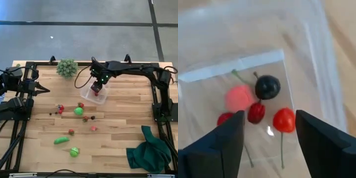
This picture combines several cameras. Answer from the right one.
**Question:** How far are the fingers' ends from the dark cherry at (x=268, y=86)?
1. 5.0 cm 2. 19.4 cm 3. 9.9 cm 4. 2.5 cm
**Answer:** 1

